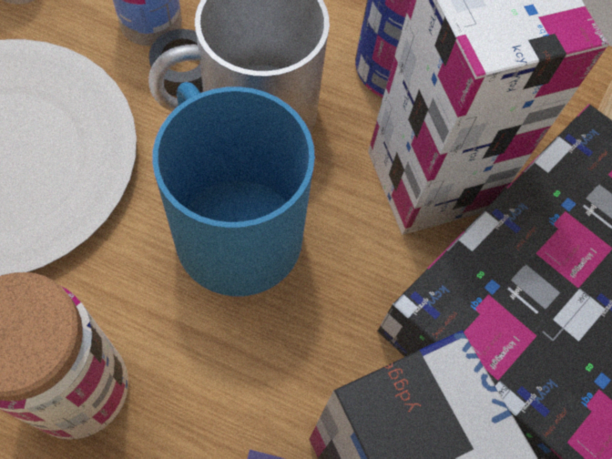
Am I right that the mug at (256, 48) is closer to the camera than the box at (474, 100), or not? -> No.
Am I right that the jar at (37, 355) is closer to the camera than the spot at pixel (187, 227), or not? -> Yes.
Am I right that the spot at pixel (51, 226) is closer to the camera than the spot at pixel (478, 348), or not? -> No.
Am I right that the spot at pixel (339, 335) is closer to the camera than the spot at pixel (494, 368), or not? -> No.
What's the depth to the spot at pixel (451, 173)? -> 423 mm.
